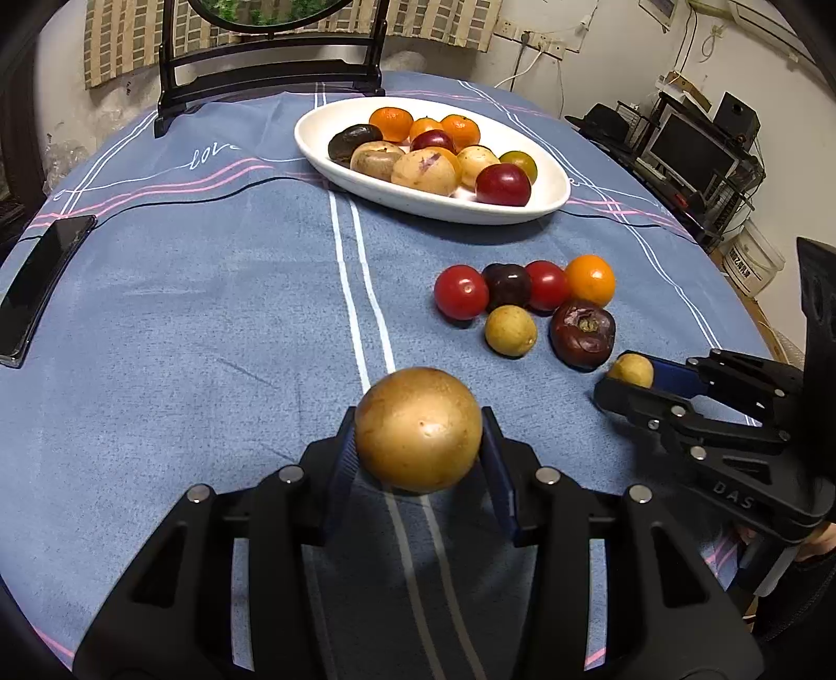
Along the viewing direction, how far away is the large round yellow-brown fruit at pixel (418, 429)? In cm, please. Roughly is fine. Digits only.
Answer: 10
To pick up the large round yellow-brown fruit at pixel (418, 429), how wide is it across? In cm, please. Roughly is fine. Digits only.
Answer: 4
